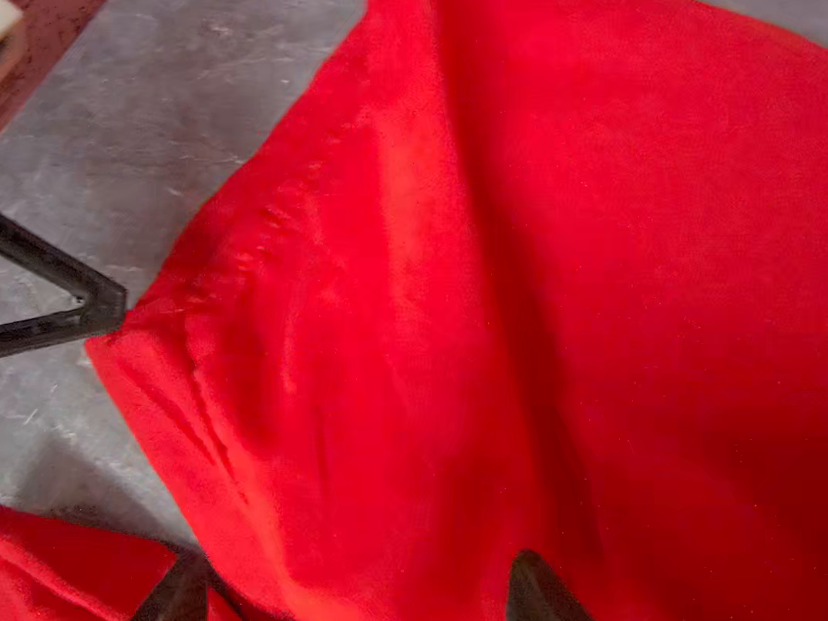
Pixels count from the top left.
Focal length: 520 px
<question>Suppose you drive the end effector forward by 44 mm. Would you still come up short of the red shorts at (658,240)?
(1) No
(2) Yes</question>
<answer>2</answer>
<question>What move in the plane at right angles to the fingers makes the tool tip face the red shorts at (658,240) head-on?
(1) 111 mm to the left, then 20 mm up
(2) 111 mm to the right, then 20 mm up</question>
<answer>2</answer>
